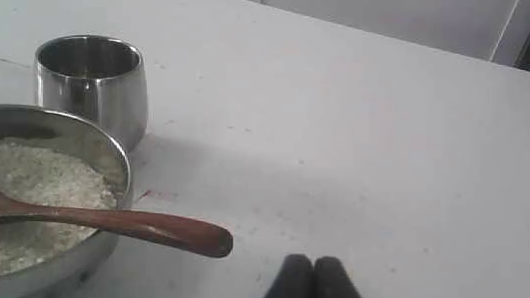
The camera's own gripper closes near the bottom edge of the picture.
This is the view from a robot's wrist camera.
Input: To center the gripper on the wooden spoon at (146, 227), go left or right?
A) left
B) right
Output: A) left
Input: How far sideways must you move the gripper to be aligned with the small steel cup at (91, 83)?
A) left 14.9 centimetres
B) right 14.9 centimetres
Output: A) left 14.9 centimetres
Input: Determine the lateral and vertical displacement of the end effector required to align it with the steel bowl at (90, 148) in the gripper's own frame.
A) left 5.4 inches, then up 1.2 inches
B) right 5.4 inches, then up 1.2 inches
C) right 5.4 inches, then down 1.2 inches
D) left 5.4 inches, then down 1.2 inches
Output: D) left 5.4 inches, then down 1.2 inches
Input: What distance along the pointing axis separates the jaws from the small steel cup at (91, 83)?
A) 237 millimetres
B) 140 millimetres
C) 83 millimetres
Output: A) 237 millimetres
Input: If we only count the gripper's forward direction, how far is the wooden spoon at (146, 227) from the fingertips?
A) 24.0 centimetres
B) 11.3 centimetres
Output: B) 11.3 centimetres
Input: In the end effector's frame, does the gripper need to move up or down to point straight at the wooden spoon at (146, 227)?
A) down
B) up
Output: A) down
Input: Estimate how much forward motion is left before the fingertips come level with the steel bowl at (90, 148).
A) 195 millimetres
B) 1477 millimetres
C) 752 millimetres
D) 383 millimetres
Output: A) 195 millimetres
